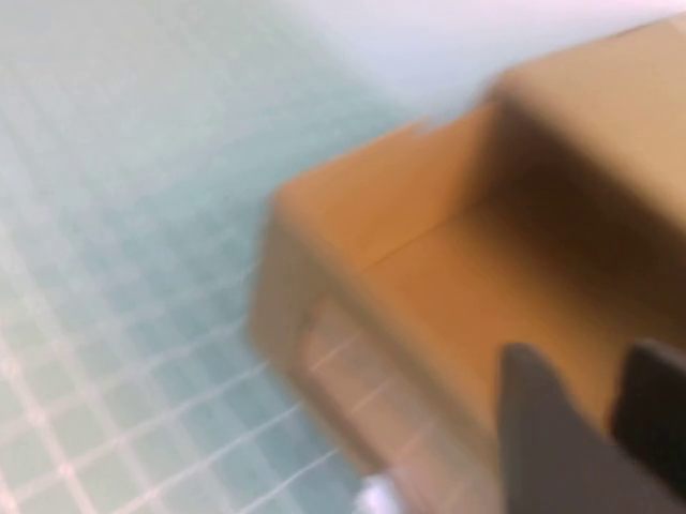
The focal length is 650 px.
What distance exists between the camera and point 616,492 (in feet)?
0.204

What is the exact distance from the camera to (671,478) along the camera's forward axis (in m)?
0.104

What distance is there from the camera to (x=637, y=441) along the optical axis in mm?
115

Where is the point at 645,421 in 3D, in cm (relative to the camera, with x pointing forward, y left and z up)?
(11.1, -5.3, -2.7)

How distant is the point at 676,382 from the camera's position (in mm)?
101

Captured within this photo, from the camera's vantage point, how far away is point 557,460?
0.229 ft

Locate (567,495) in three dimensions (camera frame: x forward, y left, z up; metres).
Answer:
(0.060, -0.021, -0.021)

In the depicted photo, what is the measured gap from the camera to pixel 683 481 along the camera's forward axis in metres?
0.101

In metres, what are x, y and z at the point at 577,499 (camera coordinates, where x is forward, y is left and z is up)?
(0.058, -0.022, -0.021)

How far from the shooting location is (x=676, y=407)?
0.332 feet

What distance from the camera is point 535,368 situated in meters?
0.104

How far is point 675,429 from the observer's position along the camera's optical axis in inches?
4.01
